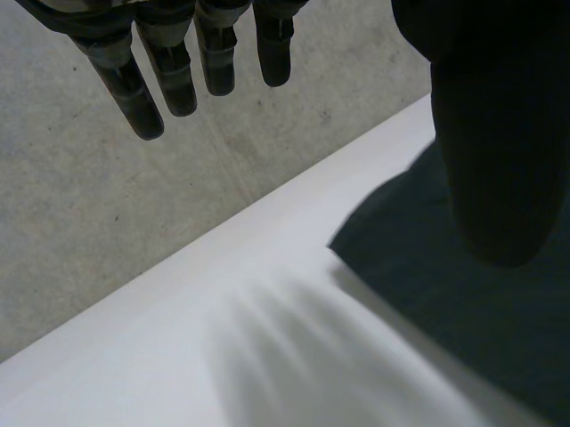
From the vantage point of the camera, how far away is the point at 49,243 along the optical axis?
52.9 centimetres

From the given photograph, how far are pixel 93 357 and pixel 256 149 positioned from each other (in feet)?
1.34

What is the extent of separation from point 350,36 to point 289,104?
18.9 cm

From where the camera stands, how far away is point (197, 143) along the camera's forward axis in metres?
0.59

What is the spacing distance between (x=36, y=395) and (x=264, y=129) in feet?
1.66

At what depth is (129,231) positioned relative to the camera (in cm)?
57.2

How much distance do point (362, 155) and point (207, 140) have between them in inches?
10.81

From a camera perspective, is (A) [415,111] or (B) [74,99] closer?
(B) [74,99]

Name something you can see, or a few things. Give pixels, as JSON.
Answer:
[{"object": "shorts", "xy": [463, 310]}]

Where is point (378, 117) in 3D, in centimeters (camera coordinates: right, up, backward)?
(19.4, 20.8, -73.4)

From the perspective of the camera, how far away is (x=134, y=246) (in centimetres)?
57.9

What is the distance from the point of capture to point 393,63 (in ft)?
2.40

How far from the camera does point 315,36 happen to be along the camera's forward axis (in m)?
0.65

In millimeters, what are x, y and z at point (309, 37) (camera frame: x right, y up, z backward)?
(44, 334, -649)

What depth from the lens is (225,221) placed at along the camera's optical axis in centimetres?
63.5

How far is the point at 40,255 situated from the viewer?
527 millimetres
